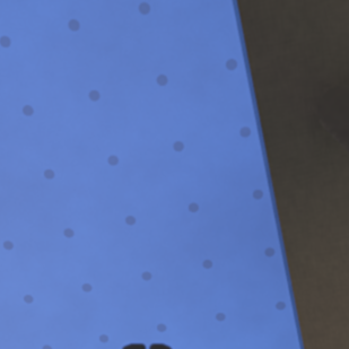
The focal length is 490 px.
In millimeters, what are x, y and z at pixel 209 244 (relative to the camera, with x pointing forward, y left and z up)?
(246, -17, -35)

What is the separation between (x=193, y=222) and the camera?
0.796 feet

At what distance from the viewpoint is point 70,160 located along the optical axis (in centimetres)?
23.5

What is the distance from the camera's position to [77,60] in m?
0.219

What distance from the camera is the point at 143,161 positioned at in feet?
0.766

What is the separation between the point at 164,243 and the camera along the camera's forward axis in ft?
0.812

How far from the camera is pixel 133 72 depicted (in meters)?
0.219

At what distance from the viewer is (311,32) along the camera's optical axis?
824mm

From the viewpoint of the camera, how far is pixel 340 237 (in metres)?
0.951

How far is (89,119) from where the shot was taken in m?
0.228
